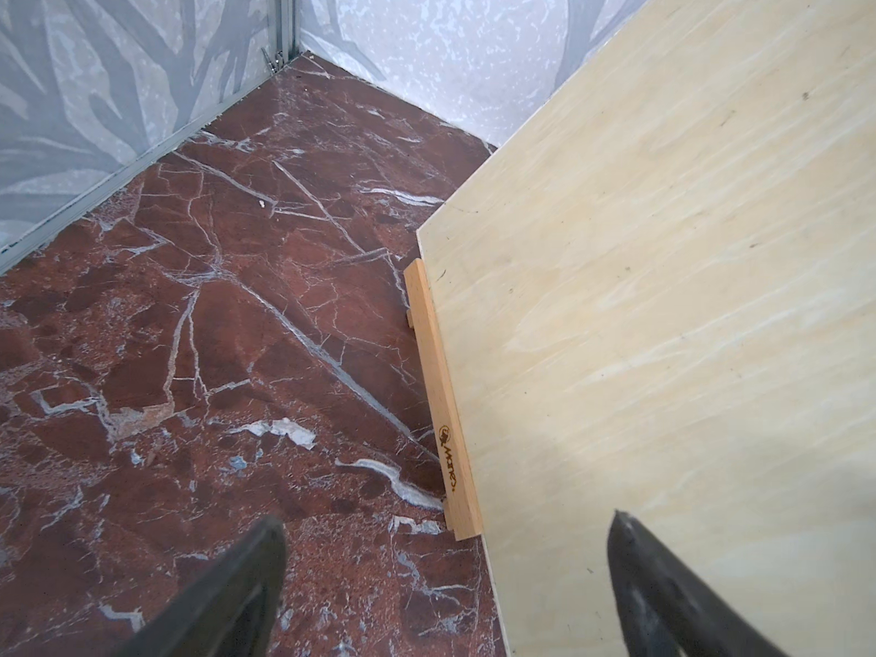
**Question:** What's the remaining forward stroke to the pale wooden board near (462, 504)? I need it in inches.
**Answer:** 3.6 in.

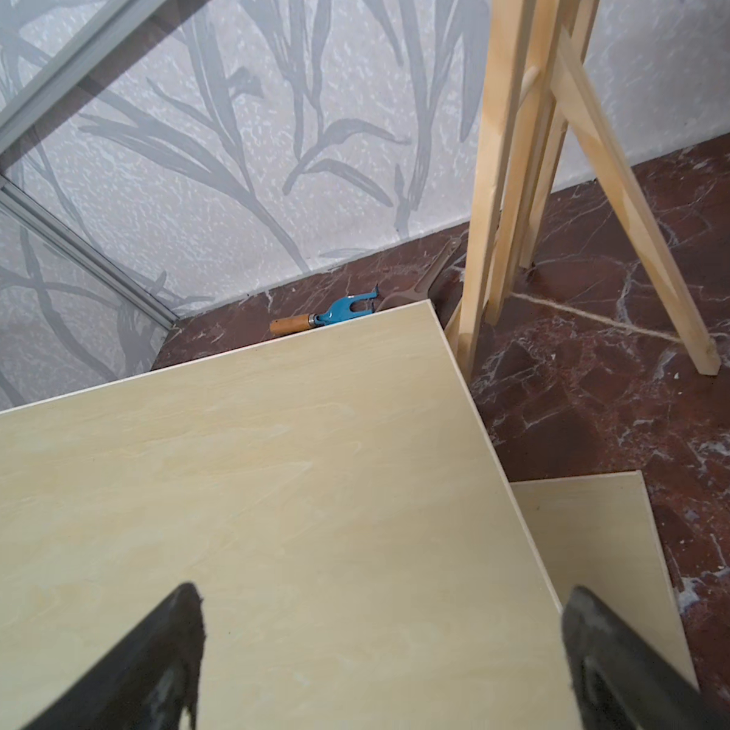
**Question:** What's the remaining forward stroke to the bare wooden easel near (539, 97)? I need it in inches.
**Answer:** 7.4 in.

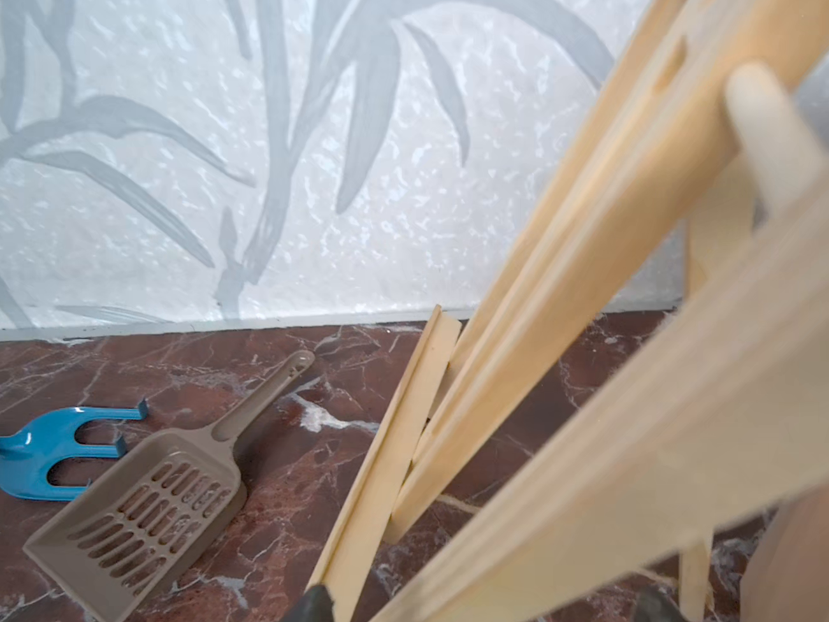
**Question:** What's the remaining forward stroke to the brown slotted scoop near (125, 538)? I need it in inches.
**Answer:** 5.3 in.

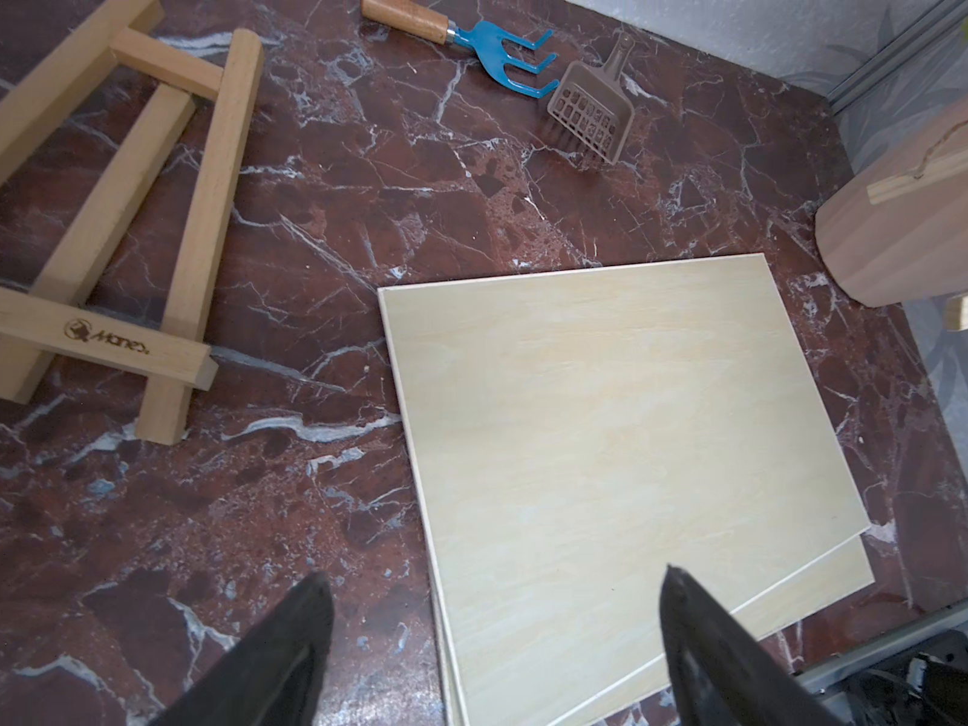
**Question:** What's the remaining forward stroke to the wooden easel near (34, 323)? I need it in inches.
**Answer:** 4.9 in.

